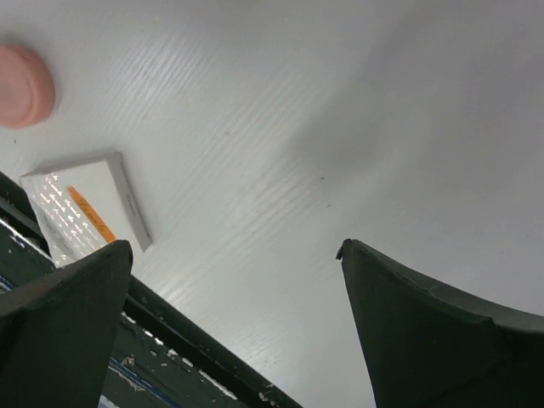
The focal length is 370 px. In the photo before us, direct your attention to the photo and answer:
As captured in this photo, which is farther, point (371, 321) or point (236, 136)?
point (236, 136)

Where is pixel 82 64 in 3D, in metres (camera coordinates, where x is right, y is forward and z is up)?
(-0.125, 0.232, 0.093)

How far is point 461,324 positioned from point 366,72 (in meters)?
0.179

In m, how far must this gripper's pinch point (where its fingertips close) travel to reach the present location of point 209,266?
0.149

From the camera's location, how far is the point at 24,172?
271 mm

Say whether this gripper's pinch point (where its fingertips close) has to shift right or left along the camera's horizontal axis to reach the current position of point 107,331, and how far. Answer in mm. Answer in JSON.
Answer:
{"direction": "left", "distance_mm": 40}

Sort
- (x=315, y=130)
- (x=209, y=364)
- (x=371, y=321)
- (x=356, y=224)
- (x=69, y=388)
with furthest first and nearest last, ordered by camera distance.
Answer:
(x=209, y=364)
(x=356, y=224)
(x=315, y=130)
(x=371, y=321)
(x=69, y=388)

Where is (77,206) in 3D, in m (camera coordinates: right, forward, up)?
(-0.145, 0.261, -0.002)

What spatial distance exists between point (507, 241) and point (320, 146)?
0.459ft

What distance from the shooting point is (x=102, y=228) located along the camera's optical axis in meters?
0.267

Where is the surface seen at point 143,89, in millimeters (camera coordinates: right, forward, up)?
(-85, 235, 75)

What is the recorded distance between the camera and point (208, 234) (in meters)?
0.277

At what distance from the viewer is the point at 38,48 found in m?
0.230

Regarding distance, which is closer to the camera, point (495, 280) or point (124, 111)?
point (124, 111)

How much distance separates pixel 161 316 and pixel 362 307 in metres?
0.243

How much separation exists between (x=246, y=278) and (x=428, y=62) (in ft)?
0.629

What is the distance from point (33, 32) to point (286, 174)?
0.629ft

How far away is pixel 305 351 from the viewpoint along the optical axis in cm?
31.7

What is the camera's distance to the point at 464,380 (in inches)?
2.86

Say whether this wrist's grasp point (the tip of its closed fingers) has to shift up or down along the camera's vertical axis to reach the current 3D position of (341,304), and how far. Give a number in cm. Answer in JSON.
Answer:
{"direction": "down", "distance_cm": 6.1}

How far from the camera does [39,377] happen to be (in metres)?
0.077

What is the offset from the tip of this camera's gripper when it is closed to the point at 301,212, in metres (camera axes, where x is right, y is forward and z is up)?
(0.035, 0.113, 0.011)

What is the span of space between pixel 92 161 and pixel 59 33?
0.277ft

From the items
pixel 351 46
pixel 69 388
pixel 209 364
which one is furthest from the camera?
pixel 209 364

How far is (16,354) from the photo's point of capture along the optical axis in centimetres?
6.9

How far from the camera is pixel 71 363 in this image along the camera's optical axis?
0.092 metres
